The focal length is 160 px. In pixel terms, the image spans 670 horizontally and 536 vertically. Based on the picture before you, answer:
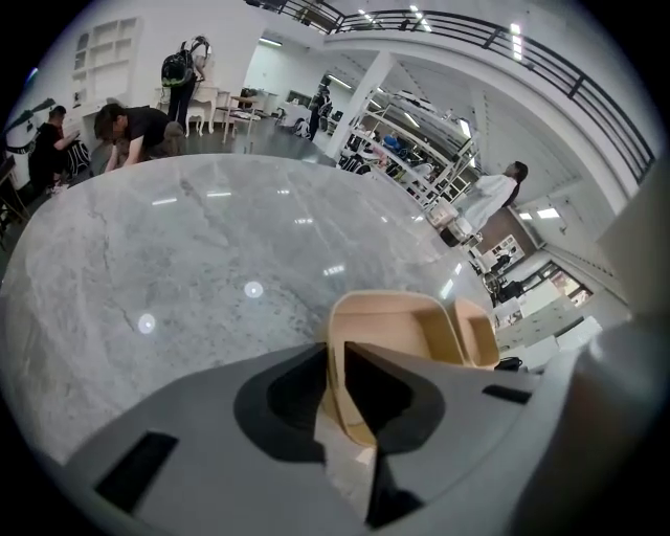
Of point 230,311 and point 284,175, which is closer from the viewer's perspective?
point 230,311

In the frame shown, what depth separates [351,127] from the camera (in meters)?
2.283

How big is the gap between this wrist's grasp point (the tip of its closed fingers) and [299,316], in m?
0.054

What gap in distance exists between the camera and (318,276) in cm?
17.9

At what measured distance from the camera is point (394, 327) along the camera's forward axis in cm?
16.8

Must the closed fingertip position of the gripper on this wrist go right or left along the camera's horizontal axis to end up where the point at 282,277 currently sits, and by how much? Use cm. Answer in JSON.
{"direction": "left", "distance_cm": 6.3}

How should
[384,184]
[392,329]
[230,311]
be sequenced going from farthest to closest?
[384,184] → [392,329] → [230,311]

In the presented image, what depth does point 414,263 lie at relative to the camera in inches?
11.89

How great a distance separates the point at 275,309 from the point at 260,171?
0.840ft

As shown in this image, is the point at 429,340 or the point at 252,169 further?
the point at 252,169

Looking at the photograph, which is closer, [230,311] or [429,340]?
[230,311]

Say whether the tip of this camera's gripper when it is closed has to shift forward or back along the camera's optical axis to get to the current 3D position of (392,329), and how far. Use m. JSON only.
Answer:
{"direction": "forward", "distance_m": 0.055}

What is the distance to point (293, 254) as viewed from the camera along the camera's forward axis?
7.11 inches

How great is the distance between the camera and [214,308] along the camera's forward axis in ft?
0.364

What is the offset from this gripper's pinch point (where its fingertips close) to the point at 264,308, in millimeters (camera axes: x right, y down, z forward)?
(-72, -16, 22)

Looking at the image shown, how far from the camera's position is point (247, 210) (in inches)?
7.27

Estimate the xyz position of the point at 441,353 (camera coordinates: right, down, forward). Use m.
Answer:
(0.127, 0.104, 0.156)

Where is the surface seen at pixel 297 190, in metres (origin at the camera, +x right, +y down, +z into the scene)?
(-0.067, -0.138, 0.263)

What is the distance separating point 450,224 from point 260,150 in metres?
2.587

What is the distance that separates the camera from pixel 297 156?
2.237 m

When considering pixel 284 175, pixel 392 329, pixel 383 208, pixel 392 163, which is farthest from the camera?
pixel 392 163

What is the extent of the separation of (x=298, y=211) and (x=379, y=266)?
0.149 meters

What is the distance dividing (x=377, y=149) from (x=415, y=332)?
2982mm

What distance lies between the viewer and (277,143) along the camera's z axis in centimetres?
225.8

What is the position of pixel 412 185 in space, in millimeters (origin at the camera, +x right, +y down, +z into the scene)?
(1470, -1546, 2649)

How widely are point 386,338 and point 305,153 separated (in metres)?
3.165
